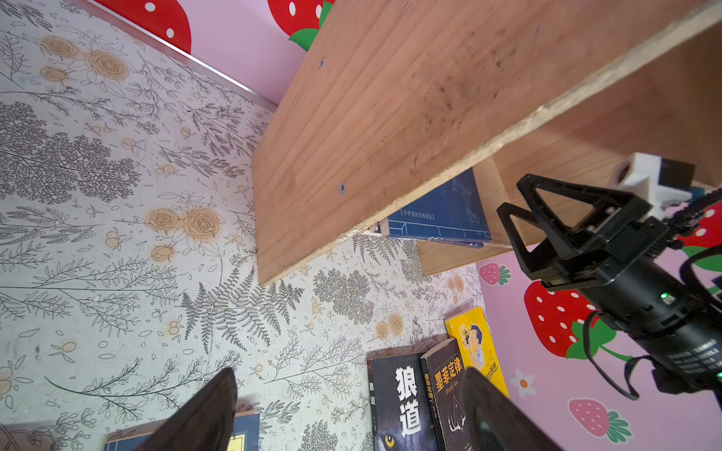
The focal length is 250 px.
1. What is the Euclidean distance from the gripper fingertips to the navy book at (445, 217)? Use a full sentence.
The Euclidean distance from the gripper fingertips to the navy book at (445, 217) is 19.2 centimetres.
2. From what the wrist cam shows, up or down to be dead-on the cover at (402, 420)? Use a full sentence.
For the fingers to point right at the cover at (402, 420), the wrist-cam view says move down.
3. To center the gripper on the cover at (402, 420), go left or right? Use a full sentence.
With respect to the fingers, the cover at (402, 420) is located on the right.
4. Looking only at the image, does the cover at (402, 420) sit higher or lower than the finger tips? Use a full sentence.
In the image, the cover at (402, 420) appears lower than the finger tips.
